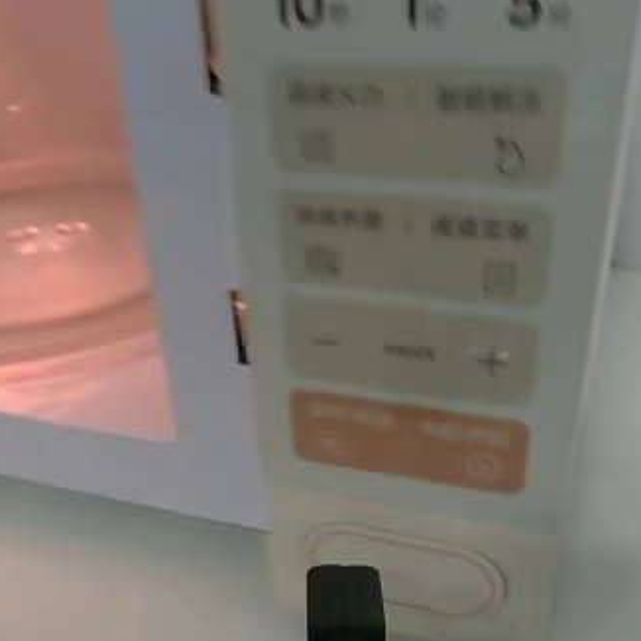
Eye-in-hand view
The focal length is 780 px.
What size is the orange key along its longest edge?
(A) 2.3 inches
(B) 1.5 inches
(A) 2.3 inches

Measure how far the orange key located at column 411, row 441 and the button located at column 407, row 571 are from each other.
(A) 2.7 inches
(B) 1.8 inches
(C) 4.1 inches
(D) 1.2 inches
(B) 1.8 inches

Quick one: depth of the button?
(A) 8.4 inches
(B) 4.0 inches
(A) 8.4 inches

